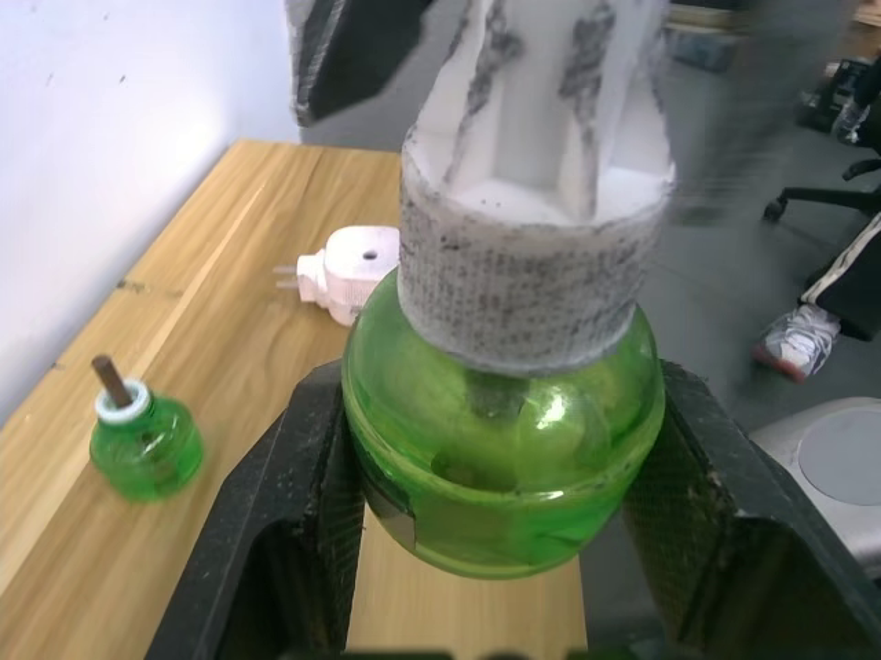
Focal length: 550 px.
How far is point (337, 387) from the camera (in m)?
0.07
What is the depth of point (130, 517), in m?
0.24
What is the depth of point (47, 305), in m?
0.31
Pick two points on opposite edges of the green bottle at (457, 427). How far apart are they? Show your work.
Real size ≈ 3.7 cm
Edges: (348, 411), (644, 457)
Apparent size = √((644 − 348)² + (457 − 411)²) = 300 px
